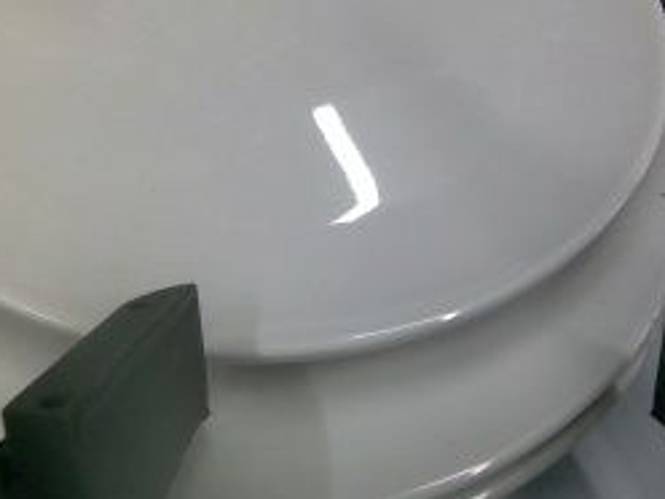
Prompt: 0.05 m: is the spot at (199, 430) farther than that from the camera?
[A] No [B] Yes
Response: B

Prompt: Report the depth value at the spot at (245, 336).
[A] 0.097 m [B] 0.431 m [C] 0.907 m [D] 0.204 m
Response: A

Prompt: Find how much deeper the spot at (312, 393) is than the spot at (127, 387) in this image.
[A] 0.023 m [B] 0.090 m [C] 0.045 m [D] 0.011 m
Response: A

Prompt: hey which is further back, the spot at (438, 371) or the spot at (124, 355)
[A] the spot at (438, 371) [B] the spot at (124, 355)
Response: A

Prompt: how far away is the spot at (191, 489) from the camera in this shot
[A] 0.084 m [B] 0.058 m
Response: A

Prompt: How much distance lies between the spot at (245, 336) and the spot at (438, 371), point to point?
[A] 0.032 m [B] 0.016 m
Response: A

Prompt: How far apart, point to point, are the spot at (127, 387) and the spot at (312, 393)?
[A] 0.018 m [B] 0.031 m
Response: B

